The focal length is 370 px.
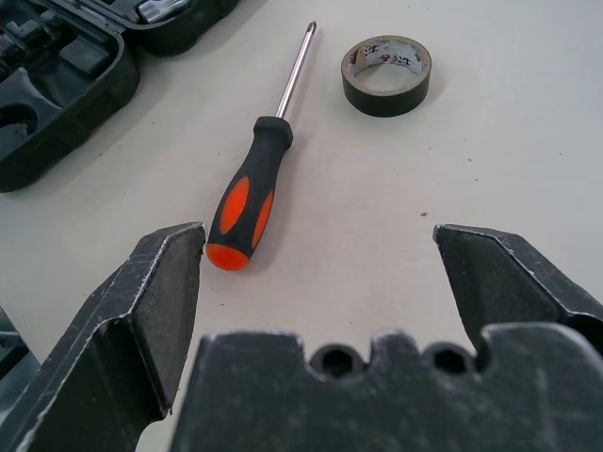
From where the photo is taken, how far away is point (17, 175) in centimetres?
23.9

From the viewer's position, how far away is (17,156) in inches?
9.07

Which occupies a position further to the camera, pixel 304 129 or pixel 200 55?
pixel 200 55

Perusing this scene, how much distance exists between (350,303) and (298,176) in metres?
0.078

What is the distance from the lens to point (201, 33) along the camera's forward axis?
0.913 ft

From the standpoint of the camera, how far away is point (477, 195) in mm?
186

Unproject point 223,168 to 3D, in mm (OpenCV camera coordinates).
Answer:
(-44, -34, 224)

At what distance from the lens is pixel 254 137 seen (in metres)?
0.215

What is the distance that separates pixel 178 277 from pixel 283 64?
212 mm

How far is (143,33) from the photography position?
0.865ft

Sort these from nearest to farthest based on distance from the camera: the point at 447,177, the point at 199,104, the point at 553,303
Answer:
the point at 553,303 < the point at 447,177 < the point at 199,104

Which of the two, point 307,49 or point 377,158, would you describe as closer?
point 377,158

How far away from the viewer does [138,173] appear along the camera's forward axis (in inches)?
9.20

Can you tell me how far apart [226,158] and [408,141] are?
0.107 metres

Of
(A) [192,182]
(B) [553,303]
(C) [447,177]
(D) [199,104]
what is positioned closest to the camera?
(B) [553,303]

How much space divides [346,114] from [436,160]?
0.061 m

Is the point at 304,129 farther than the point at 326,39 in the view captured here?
No

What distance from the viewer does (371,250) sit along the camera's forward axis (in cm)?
18.4

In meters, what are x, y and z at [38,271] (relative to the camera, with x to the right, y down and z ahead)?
(-0.152, 0.027, 0.218)

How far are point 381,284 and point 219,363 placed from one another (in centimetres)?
13.6

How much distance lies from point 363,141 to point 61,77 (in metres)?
0.233

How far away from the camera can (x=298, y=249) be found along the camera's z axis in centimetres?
19.3

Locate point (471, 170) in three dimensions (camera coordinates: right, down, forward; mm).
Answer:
(90, -28, 193)
